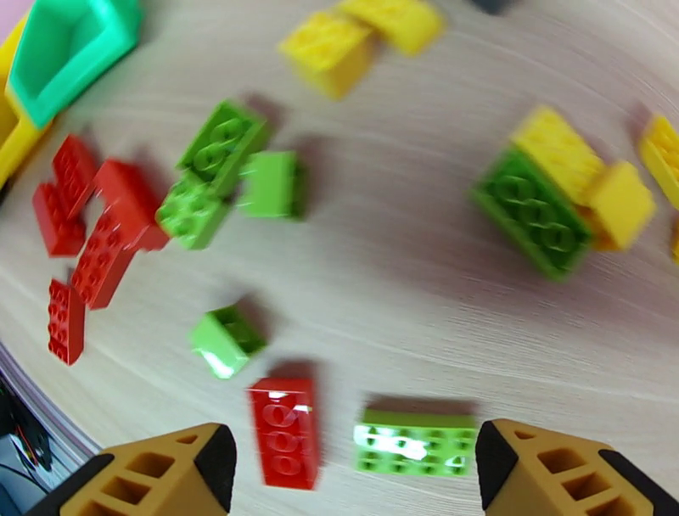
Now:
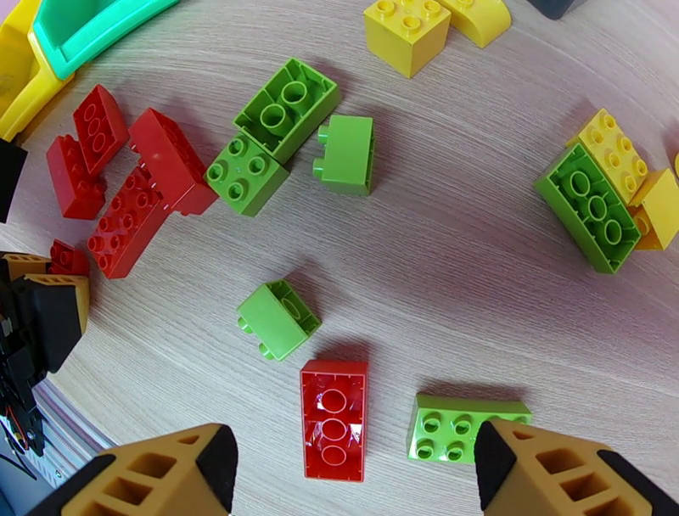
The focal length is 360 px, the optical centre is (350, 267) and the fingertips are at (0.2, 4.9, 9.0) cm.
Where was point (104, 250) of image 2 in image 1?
[85, 285]
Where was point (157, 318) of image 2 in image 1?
[134, 343]
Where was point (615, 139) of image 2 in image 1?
[561, 136]
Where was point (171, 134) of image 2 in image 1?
[129, 180]
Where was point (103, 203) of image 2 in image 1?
[82, 242]
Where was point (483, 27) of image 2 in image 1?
[411, 38]
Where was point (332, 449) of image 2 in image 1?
[284, 460]
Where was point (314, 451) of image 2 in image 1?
[269, 462]
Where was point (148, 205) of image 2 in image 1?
[115, 245]
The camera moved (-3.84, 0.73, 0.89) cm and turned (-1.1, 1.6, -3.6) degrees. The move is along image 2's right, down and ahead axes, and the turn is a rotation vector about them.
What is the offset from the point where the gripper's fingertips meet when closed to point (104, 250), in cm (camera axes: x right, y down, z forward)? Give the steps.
Same point in image 1: (85, 285)
Lens distortion: too large to triangulate
Estimated depth ≈ 17.9 cm
Right of the camera ≈ -15.1 cm
Down from the camera ≈ -1.0 cm
From the fingertips = (right, down, depth) − fingertips = (-15.1, -1.0, 17.9) − (0.2, 4.9, 9.0) = (-15.3, -5.9, 8.9) cm
Between the fingers? no
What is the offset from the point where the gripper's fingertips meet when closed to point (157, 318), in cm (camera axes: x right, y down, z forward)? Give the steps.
Same point in image 1: (134, 343)
Lens distortion: too large to triangulate
Estimated depth ≈ 19.5 cm
Right of the camera ≈ -11.9 cm
Down from the camera ≈ 3.2 cm
From the fingertips = (right, down, depth) − fingertips = (-11.9, 3.2, 19.5) − (0.2, 4.9, 9.0) = (-12.1, -1.7, 10.5) cm
Between the fingers? no
